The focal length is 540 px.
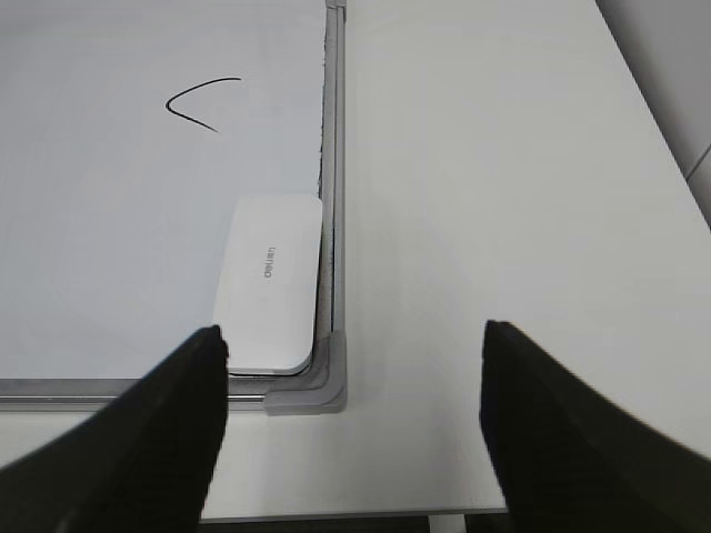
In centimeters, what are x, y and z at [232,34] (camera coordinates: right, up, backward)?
(-12.2, 20.6, -53.3)

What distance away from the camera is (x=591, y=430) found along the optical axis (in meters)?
0.077

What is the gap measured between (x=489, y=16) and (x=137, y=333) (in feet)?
1.479

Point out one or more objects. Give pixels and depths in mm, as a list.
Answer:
- eraser [269, 283]: 352 mm

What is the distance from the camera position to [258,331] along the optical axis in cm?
33.0

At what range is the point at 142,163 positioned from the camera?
0.435m

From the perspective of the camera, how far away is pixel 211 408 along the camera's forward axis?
0.352ft

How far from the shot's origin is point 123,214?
15.96 inches

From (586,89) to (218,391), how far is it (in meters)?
0.479

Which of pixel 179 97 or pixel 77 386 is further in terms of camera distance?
pixel 179 97

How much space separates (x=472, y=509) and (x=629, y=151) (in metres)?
0.312

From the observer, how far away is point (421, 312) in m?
0.364

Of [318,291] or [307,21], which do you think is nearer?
[318,291]

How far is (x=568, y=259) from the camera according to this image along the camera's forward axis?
388mm

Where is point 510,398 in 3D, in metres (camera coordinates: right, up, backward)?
(0.028, -0.028, -0.100)

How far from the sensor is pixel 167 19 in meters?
0.548

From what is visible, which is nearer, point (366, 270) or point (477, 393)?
point (477, 393)

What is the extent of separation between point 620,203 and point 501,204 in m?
0.090
